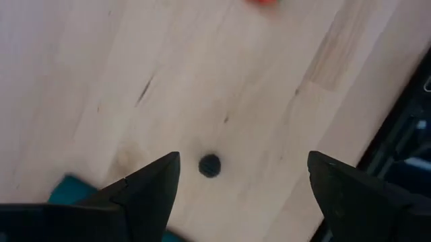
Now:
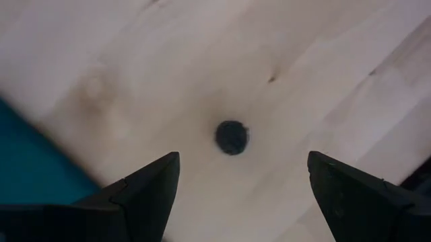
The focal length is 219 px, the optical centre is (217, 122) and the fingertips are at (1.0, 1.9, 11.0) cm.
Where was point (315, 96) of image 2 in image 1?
[260, 121]
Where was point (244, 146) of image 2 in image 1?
[220, 170]
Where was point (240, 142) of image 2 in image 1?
[216, 167]
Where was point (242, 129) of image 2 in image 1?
[215, 158]
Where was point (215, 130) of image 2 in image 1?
[198, 164]
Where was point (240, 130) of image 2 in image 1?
[214, 159]
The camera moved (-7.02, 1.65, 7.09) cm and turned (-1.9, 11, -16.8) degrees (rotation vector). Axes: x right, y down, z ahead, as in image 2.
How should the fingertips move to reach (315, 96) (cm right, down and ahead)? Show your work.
In image 1: (260, 121)
Lens distortion: small
With the camera's turn undone = (260, 121) rotated by (1.9, -11, 16.8) degrees = (218, 120)
Shift in x = 218 - 315 = -97 px
Pixels from centre = 218 - 217 = 1 px
Depth = (focal length · move right - pixels from centre · move ahead) / shift = (219 · (-7.02) - 1 · 7.09) / (-97) = (-1537.38 - 7.09) / (-97) = -1544.47 / (-97) = 15.9 cm
Right of the camera = (x - centre x) · depth / focal length = (315 - 217) · 15.9 / 219 = 7.1 cm
Down from the camera = (y - centre y) · depth / focal length = (96 - 122) · 15.9 / 219 = -1.9 cm
Offset = (right, down, depth) - fingertips = (7.1, -1.9, 15.9) - (1.0, 1.9, 11.0) = (6.1, -3.8, 4.9) cm
Would the fingertips close on that exact spot? no
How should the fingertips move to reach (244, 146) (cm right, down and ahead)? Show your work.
In image 1: (220, 170)
Lens distortion: small
With the camera's turn undone = (220, 170) rotated by (1.9, -11, 16.8) degrees = (165, 156)
Shift in x = 165 - 244 = -79 px
Pixels from centre = 165 - 217 = -52 px
Depth = (focal length · move right - pixels from centre · move ahead) / shift = (219 · (-7.02) - (-52) · 7.09) / (-79) = (-1537.38 - (-368.68)) / (-79) = -1168.7 / (-79) = 14.8 cm
Right of the camera = (x - centre x) · depth / focal length = (244 - 217) · 14.8 / 219 = 1.8 cm
Down from the camera = (y - centre y) · depth / focal length = (146 - 122) · 14.8 / 219 = 1.6 cm
Offset = (right, down, depth) - fingertips = (1.8, 1.6, 14.8) - (1.0, 1.9, 11.0) = (0.8, -0.3, 3.8) cm
Would the fingertips close on that exact spot? no
